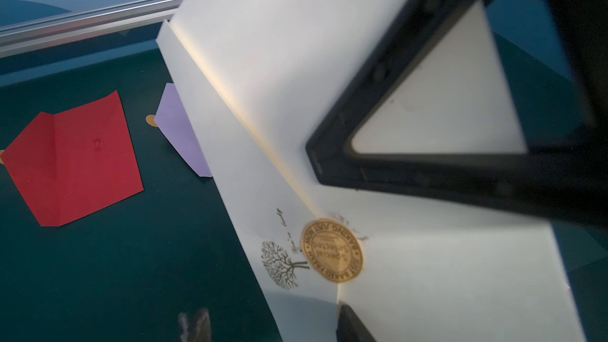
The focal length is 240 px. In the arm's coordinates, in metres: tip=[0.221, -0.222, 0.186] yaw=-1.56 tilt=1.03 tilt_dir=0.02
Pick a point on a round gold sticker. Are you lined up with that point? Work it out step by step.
Round gold sticker: pixel (332, 250)
Where the gripper would land, going straight down: (274, 316)
Error right in the image ≈ 0.021 m
Error up in the image ≈ 0.017 m
Image right, in the arm's axes = (cos(yaw), sin(yaw)) = (cos(-1.56), sin(-1.56)) = (0.011, -1.000)
Image up, in the arm's axes = (-sin(yaw), cos(yaw)) = (1.000, 0.011)
Move = error right × image right + error up × image up = 0.021 × (0.011, -1.000) + 0.017 × (1.000, 0.011) = (0.017, -0.021) m
Goal = tip + move = (0.221, -0.222) + (0.017, -0.021) = (0.238, -0.243) m
Distance to move = √(0.017² + (-0.021)²) = 0.027 m
Lined up (within 0.02 m)? 0.027 ≥ 0.02, so no
